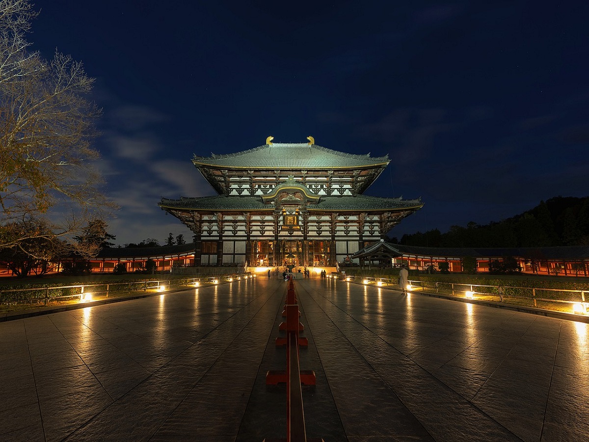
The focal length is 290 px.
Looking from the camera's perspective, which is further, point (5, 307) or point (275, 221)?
point (275, 221)

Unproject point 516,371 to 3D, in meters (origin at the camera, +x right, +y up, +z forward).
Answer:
(3.12, -2.12, 4.07)

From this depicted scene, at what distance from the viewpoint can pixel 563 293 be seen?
37.0 feet

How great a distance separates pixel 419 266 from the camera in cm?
3975

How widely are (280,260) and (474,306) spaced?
27777 millimetres

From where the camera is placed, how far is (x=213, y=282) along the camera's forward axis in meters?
24.1

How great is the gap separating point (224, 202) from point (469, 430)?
121 ft

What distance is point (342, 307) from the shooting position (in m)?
10.4

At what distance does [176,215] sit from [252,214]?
9332mm

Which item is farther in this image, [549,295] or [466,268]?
[466,268]

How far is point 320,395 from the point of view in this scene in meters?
3.25

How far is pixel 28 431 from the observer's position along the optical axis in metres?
2.55

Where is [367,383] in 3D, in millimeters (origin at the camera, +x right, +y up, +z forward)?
(917, -2027, 3613)

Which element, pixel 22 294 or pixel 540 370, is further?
pixel 22 294

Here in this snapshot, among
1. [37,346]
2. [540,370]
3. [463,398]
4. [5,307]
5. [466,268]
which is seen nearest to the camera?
[463,398]

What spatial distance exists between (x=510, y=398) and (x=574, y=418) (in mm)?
530

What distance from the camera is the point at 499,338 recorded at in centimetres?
595

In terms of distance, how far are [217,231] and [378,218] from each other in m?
21.0

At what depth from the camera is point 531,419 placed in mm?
2770

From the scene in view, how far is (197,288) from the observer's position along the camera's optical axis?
779 inches

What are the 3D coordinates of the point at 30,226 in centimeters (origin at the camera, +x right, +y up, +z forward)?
(-985, -21, 1078)

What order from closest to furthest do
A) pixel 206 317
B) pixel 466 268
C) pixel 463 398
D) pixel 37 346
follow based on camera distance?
pixel 463 398 < pixel 37 346 < pixel 206 317 < pixel 466 268

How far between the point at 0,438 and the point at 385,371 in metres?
4.09
